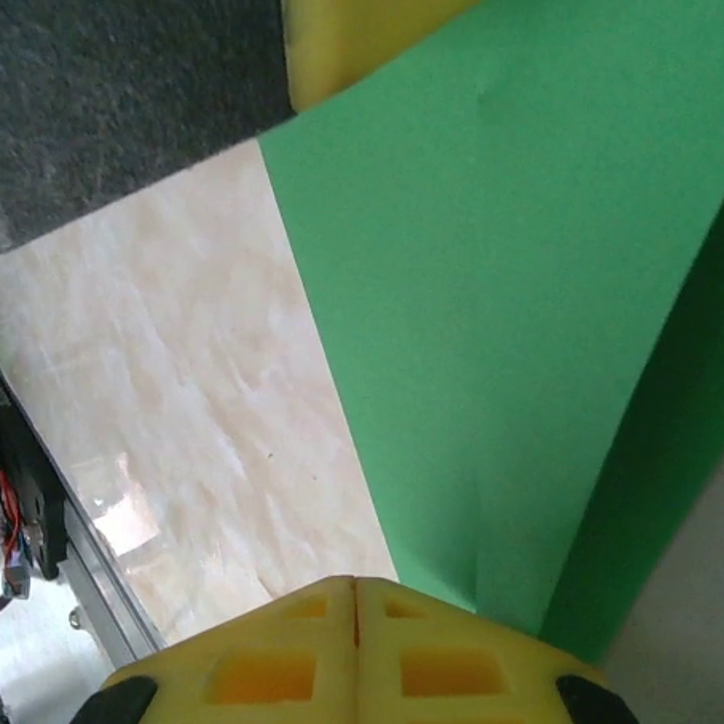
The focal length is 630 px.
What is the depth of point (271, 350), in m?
0.14
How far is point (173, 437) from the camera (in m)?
0.19
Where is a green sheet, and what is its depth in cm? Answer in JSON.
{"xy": [723, 338], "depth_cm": 6.6}
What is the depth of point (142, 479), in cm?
21.5
